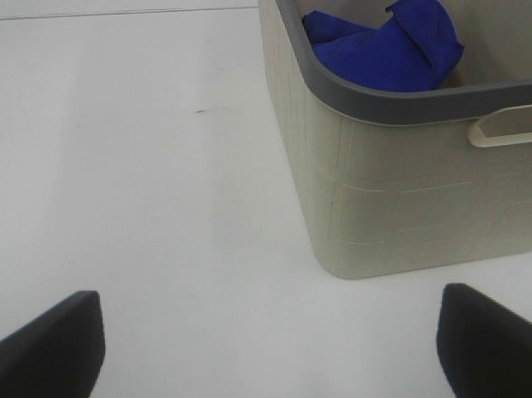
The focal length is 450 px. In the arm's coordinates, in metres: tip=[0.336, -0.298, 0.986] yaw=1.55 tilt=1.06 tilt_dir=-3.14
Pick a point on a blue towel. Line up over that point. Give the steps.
Blue towel: at (390, 45)
Spot straight below the gripper: below the picture
Offset right in the picture ~ 0.121 m
Offset up in the picture ~ 0.347 m
Picture right, in the arm's axes = (cos(yaw), sin(yaw)) = (cos(1.55), sin(1.55)) = (0.021, 1.000)
Picture up, in the arm's axes = (-sin(yaw), cos(yaw)) = (-1.000, 0.021)
Move = offset right * picture right + offset up * picture up = 0.121 * (0.021, 1.000) + 0.347 * (-1.000, 0.021) = (-0.344, 0.128) m
New position = tip + move = (0.336, -0.298) + (-0.344, 0.128) = (-0.008, -0.170) m
Length of the move = sqrt((-0.344)**2 + 0.128**2) = 0.367 m
Lined up already (within 0.02 m)? 0.367 >= 0.02, so no
